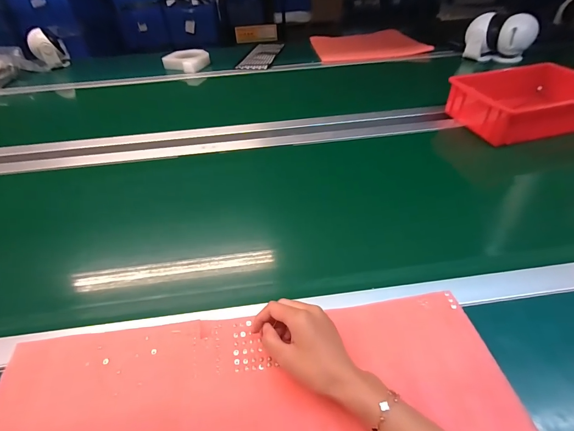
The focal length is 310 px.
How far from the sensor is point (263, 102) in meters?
1.624

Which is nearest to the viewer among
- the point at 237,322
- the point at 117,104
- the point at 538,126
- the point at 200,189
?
the point at 237,322

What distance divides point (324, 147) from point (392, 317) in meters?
0.699

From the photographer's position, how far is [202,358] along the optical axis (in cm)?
34.5

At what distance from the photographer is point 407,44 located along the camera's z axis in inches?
49.12

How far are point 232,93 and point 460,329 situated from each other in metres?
1.504

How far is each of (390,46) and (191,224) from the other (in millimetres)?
1056

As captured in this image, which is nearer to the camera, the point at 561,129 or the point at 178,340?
the point at 178,340

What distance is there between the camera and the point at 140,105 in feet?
4.934

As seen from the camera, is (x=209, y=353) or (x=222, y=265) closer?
(x=209, y=353)

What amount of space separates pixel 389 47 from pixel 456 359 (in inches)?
49.21

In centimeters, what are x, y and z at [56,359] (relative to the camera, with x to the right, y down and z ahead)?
(-26.2, 16.3, 34.9)

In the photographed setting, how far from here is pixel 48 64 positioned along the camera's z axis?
1.156 meters

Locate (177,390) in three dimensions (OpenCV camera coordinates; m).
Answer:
(-0.115, 0.183, 0.322)

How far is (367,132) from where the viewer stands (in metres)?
0.864

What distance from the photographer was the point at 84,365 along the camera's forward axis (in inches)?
13.57

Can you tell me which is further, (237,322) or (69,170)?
(69,170)

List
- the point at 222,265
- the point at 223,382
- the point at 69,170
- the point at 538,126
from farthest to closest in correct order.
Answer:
the point at 69,170
the point at 538,126
the point at 222,265
the point at 223,382

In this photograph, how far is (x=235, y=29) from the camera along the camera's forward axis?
2.467 metres

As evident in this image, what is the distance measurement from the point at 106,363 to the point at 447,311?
15.72 inches

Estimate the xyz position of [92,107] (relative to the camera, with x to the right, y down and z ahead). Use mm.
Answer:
(-885, -491, 1399)

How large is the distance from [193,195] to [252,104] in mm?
810

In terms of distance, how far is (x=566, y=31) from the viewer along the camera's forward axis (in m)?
1.338
